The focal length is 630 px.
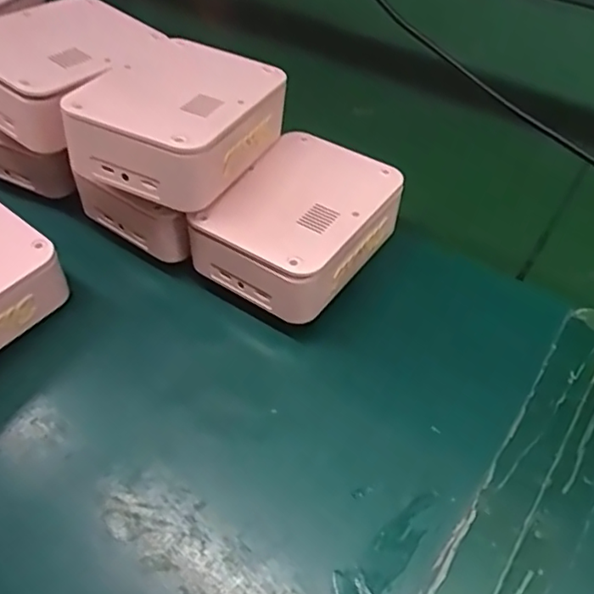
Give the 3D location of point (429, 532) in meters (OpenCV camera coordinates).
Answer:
(0.070, 0.125, 0.332)

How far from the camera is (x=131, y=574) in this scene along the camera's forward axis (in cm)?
33.0

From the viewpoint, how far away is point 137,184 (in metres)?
0.378

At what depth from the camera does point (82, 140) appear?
369 mm

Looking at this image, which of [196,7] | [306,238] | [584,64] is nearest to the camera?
[306,238]

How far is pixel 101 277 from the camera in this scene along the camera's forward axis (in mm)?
445

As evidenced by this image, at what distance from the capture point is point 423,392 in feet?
1.253

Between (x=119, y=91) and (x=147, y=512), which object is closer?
(x=147, y=512)

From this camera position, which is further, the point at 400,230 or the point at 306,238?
the point at 400,230

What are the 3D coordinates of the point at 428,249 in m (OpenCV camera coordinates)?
(0.094, -0.034, 0.448)

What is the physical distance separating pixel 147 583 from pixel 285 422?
0.372ft

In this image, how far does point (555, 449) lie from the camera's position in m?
0.353

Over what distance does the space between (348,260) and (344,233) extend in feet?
0.060

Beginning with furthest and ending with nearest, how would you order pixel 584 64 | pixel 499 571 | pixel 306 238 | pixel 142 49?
pixel 584 64 → pixel 142 49 → pixel 306 238 → pixel 499 571

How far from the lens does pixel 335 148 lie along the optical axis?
1.437 feet

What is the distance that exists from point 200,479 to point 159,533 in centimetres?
3.6

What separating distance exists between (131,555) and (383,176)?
277 mm

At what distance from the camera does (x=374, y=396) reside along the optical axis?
381 millimetres

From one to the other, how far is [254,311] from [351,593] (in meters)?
0.179

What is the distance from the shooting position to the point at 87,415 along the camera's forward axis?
404 mm

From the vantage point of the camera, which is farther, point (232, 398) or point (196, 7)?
point (196, 7)

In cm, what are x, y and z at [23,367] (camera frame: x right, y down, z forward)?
(-18.0, 4.7, 41.2)

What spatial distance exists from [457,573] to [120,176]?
290 mm
